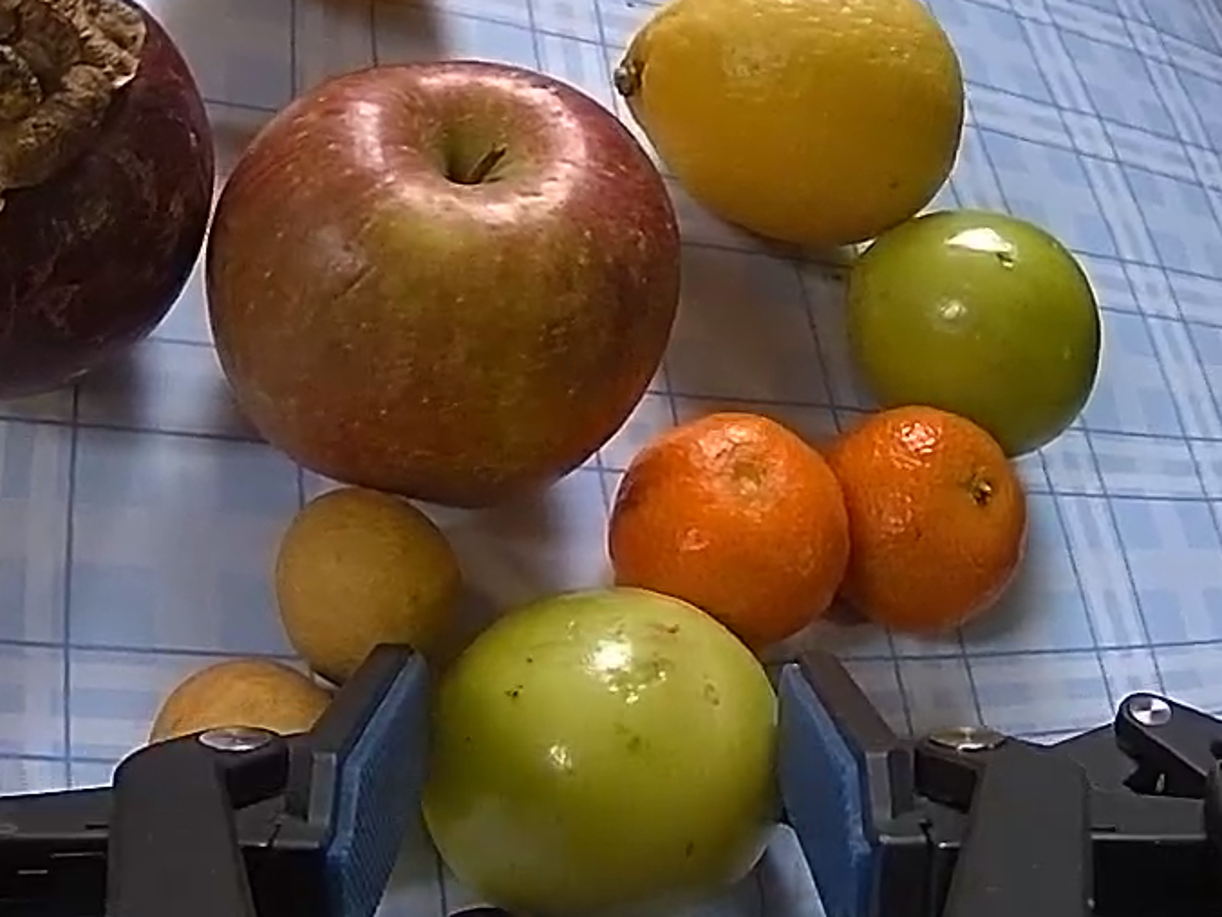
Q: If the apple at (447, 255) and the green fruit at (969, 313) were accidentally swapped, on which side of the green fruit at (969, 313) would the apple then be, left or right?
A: right
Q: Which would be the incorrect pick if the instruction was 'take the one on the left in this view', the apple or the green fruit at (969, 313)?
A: the green fruit
